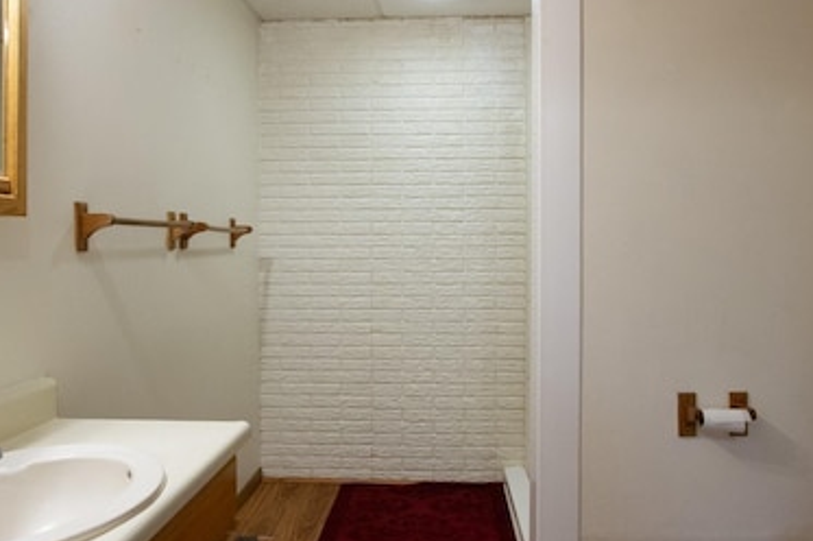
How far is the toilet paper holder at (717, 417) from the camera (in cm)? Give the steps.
Opposite edges: (676, 414), (757, 414)
Real span ≈ 23.6 cm
Apparent span = 757 − 676 = 81 px
Focal length ≈ 600 px
Depth = focal length × real span / apparent span = 600 × 23.6 / 81 = 174.8 cm
